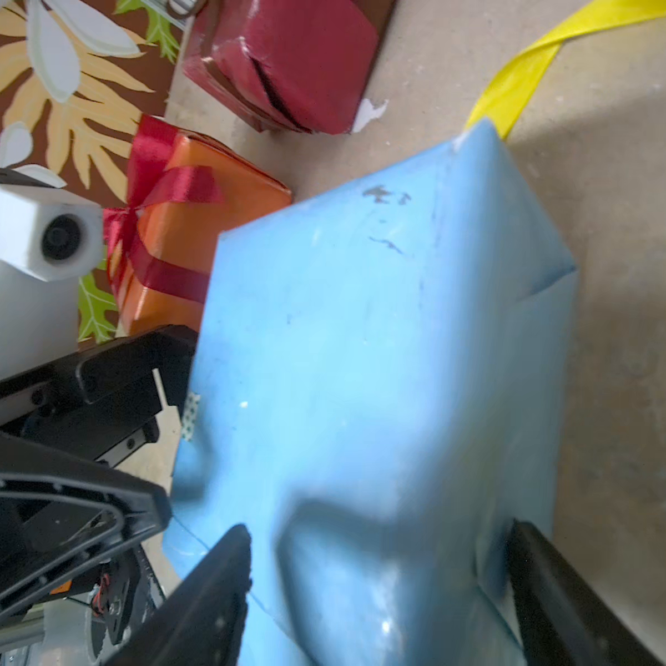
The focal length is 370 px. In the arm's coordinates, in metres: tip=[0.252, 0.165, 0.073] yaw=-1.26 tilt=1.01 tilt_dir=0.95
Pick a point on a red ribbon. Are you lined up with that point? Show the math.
Red ribbon: at (156, 183)
Spot straight below the gripper: (380, 545)
Error right in the image ≈ -0.180 m
Error up in the image ≈ 0.176 m
Image right, in the arm's axes = (cos(yaw), sin(yaw)) = (cos(-1.26), sin(-1.26)) = (0.306, -0.952)
Image up, in the arm's axes = (-sin(yaw), cos(yaw)) = (0.952, 0.306)
Move = error right × image right + error up × image up = -0.180 × (0.306, -0.952) + 0.176 × (0.952, 0.306) = (0.112, 0.225) m
New position = tip + move = (0.252, 0.165) + (0.112, 0.225) = (0.364, 0.390) m
Distance to move = √(0.112² + 0.225²) = 0.251 m
Lined up (within 0.02 m)? 0.251 ≥ 0.02, so no
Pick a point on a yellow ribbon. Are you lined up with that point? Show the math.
Yellow ribbon: at (504, 100)
Spot straight below the gripper: (380, 545)
Error right in the image ≈ 0.021 m
Error up in the image ≈ 0.160 m
Image right, in the arm's axes = (cos(yaw), sin(yaw)) = (cos(-1.26), sin(-1.26)) = (0.306, -0.952)
Image up, in the arm's axes = (-sin(yaw), cos(yaw)) = (0.952, 0.306)
Move = error right × image right + error up × image up = 0.021 × (0.306, -0.952) + 0.160 × (0.952, 0.306) = (0.159, 0.029) m
New position = tip + move = (0.252, 0.165) + (0.159, 0.029) = (0.411, 0.194) m
Distance to move = √(0.159² + 0.029²) = 0.162 m
Lined up (within 0.02 m)? 0.162 ≥ 0.02, so no
